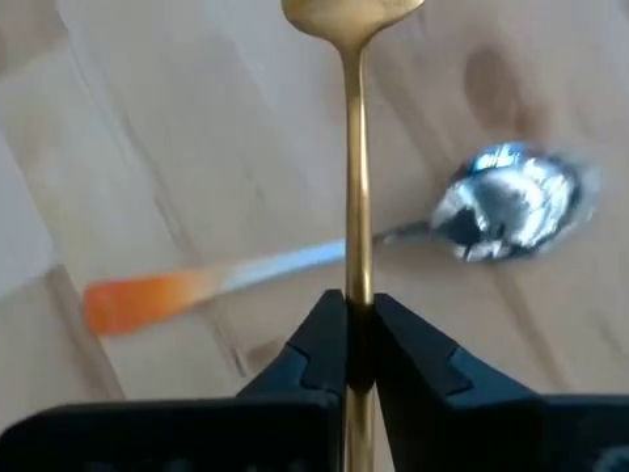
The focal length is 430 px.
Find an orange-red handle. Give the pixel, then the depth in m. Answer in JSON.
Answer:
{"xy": [333, 256], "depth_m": 0.139}

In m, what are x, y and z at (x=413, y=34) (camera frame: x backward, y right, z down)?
(-0.137, 0.032, -0.066)

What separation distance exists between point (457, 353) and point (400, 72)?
99mm

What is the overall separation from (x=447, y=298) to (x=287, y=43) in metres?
0.099

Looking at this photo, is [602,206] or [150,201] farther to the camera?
[150,201]

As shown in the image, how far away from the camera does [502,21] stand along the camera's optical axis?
0.437 feet

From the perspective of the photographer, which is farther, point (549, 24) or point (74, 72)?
point (74, 72)

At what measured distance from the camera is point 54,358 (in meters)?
0.152

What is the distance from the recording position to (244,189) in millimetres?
144

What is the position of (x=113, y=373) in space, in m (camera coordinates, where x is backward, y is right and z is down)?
(-0.148, -0.070, 0.048)

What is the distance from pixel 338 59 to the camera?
0.140 m

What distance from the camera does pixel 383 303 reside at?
95mm

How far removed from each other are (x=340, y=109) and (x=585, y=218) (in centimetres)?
8.5

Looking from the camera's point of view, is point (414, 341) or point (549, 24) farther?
point (549, 24)

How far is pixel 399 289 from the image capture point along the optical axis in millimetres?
136

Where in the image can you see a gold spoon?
(354, 156)

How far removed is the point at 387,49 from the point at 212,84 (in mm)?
60

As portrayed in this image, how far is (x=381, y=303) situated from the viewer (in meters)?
0.095

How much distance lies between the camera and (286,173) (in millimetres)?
142
